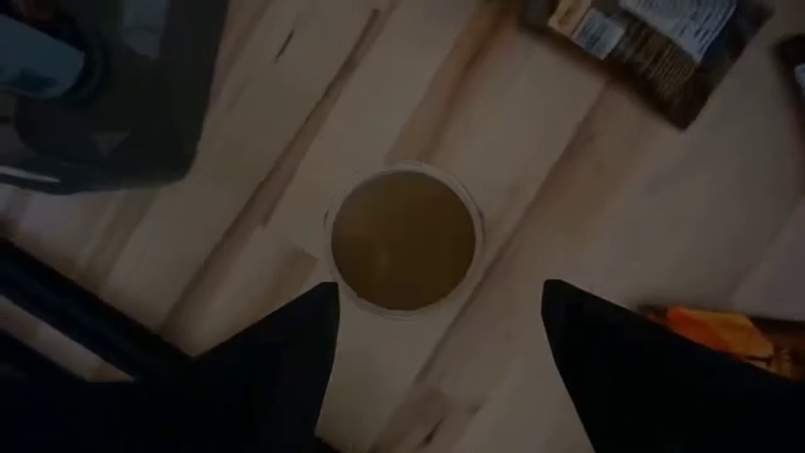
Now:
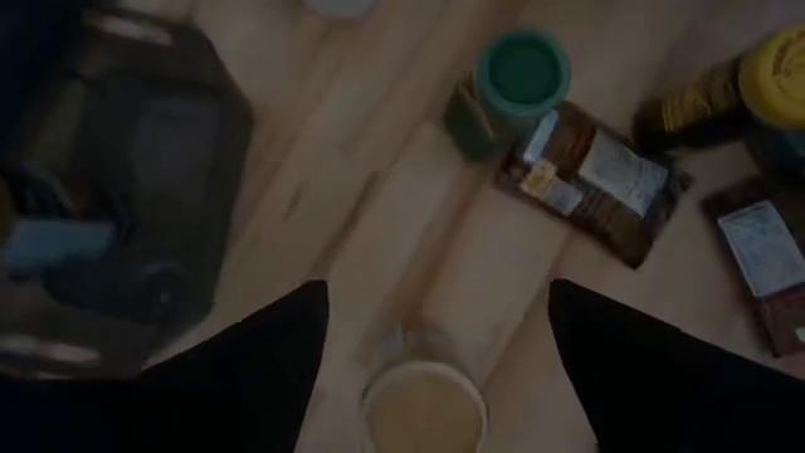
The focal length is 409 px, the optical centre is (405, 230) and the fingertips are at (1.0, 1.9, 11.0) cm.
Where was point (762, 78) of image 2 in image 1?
out of view
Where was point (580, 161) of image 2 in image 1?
out of view
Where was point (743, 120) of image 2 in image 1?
out of view
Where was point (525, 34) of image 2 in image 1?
out of view
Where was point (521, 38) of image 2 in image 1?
out of view
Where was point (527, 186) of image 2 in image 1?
[557, 21]
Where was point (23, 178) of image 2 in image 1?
out of view
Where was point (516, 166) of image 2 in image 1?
out of view
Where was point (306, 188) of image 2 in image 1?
[298, 28]
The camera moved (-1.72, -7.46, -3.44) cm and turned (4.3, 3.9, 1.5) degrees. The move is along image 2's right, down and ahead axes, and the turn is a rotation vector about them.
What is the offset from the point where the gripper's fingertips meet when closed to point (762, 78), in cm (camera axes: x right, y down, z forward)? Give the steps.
In image 1: out of view, so can't triangulate
Depth by eye: about 19.4 cm
Right of the camera: about 17.2 cm
Down from the camera: about -7.3 cm
From the fingertips = (right, down, depth) - fingertips = (17.2, -7.3, 19.4) - (1.0, 1.9, 11.0) = (16.2, -9.2, 8.4) cm
Between the fingers? no
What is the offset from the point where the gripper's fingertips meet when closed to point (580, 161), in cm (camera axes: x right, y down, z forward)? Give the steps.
In image 1: out of view, so can't triangulate
Depth by eye: about 28.3 cm
Right of the camera = (x - centre x) * depth / focal length = (580 - 405) * 28.3 / 409 = 12.1 cm
Down from the camera = (y - centre y) * depth / focal length = (161 - 230) * 28.3 / 409 = -4.8 cm
From the fingertips = (right, down, depth) - fingertips = (12.1, -4.8, 28.3) - (1.0, 1.9, 11.0) = (11.1, -6.7, 17.3) cm
Between the fingers? no
